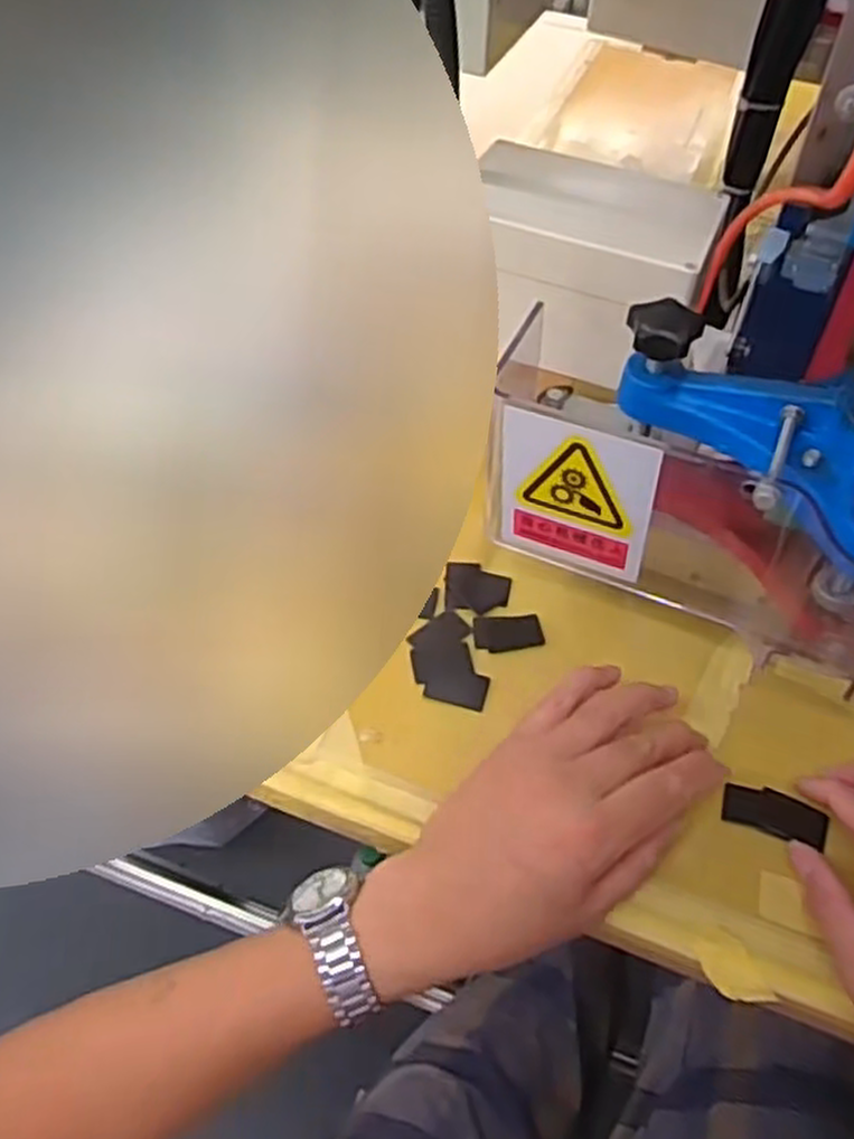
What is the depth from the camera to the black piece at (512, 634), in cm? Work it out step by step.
Edge pixels: (471, 634), (543, 632)
True span parallel to the image plane ~ 4.3 cm
Apparent span = sqrt((543 - 471)**2 + (634 - 632)**2) = 72 px
Focal length ~ 880 px
Distance from the camera = focal length * true span / apparent span = 880 * 4.3 / 72 = 52.6 cm
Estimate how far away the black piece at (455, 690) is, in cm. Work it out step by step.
Edge pixels: (423, 683), (488, 696)
True span parallel to the image plane ~ 3.8 cm
Apparent span = sqrt((488 - 423)**2 + (696 - 683)**2) = 66 px
Distance from the camera = focal length * true span / apparent span = 880 * 3.8 / 66 = 50.7 cm
